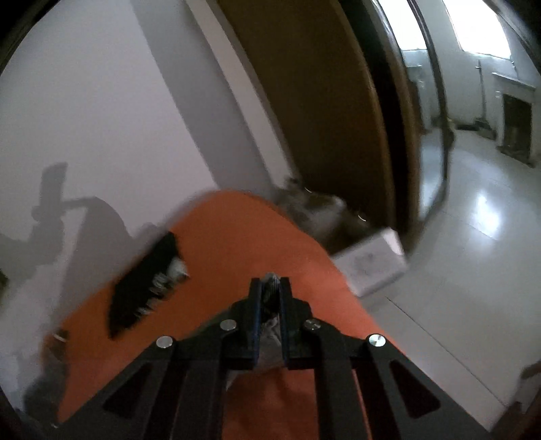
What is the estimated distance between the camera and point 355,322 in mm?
266

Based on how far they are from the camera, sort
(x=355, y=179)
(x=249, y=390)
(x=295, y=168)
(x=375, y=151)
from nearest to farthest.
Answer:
(x=249, y=390) → (x=375, y=151) → (x=355, y=179) → (x=295, y=168)

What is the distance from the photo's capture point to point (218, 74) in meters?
0.679

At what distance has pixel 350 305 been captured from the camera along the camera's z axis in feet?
0.997

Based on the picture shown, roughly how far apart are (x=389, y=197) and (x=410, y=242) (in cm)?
25.0

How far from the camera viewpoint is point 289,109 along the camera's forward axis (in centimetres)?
72.6

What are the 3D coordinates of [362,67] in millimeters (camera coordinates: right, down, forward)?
(219, -384, 352)

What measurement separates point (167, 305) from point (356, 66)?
73.7cm

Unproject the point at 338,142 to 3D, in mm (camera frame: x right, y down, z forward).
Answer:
(226, -289, 633)

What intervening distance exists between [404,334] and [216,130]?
108.7cm

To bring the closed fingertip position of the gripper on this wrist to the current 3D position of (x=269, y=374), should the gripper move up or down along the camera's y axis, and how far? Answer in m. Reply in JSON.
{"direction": "down", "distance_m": 0.169}

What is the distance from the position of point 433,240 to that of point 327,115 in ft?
2.393

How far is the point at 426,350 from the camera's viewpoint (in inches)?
18.84

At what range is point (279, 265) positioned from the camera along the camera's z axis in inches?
15.43

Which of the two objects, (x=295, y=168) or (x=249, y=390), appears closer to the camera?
(x=249, y=390)

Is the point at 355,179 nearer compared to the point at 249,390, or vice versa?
the point at 249,390

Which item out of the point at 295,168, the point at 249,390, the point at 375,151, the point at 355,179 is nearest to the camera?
the point at 249,390

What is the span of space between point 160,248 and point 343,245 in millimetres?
592

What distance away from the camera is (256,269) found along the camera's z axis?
0.405 metres

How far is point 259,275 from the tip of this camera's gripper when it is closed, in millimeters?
267

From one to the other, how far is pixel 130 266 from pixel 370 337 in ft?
2.561

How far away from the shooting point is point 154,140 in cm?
68.6

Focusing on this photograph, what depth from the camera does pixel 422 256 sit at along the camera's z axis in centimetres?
73.7

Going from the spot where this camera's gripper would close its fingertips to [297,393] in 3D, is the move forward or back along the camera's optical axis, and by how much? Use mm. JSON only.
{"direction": "forward", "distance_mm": 86}

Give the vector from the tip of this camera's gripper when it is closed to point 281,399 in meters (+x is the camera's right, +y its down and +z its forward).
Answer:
(0.014, 0.196, 0.086)

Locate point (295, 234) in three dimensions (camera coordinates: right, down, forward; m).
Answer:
(0.056, 0.012, 0.484)

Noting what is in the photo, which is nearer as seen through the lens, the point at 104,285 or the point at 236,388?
the point at 236,388
